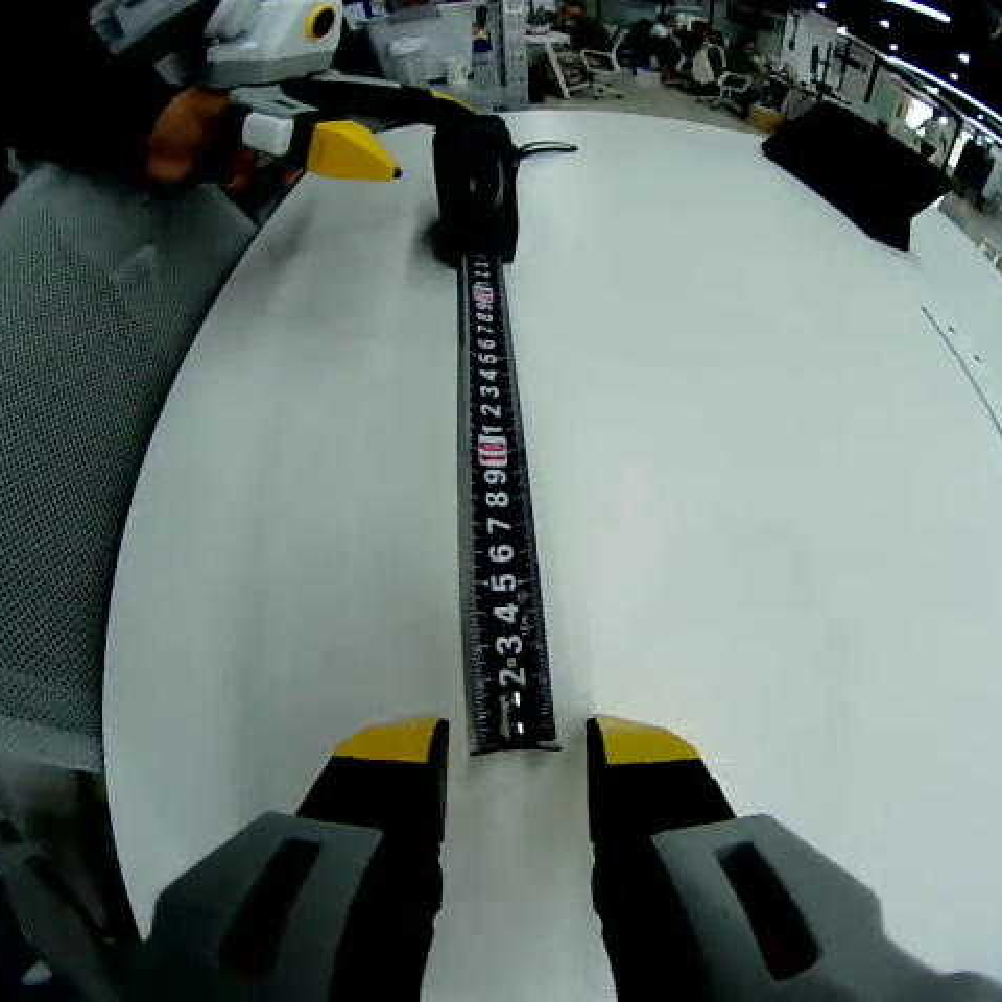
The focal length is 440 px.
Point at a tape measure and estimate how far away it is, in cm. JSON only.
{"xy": [512, 710], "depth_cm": 12.2}
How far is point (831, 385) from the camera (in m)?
0.182
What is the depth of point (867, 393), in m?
0.179
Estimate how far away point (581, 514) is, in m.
0.161
